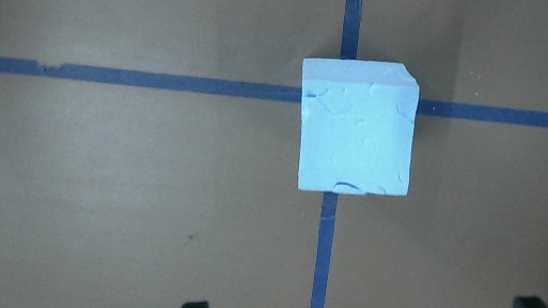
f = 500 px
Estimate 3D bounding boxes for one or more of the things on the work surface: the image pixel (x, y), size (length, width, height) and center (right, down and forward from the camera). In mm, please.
- light blue block: [358, 117]; [63, 58, 60]; [45, -19, 280] mm

